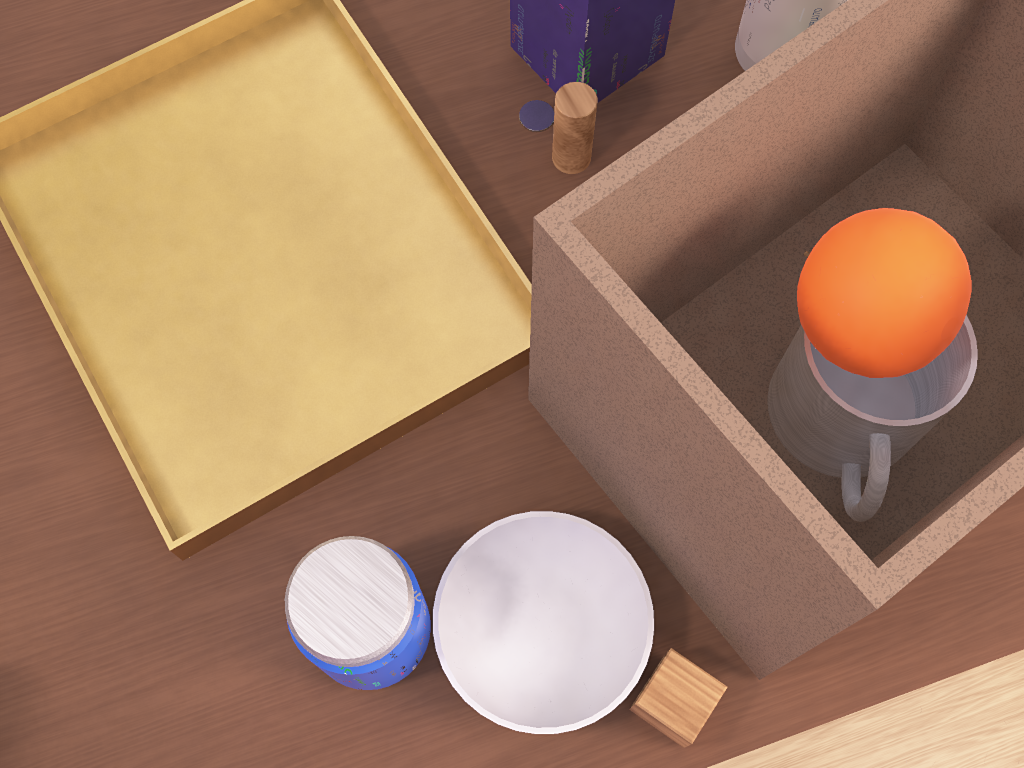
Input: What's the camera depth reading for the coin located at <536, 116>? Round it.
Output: Roughly 0.75 meters
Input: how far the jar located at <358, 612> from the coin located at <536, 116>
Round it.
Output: Roughly 0.35 meters
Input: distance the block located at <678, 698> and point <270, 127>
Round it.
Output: Roughly 0.42 meters
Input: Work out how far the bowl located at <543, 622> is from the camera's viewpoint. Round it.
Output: Roughly 0.64 meters
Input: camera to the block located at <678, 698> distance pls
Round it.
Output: Roughly 0.60 meters
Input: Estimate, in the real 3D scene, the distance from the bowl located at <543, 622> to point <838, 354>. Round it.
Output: Roughly 0.21 meters
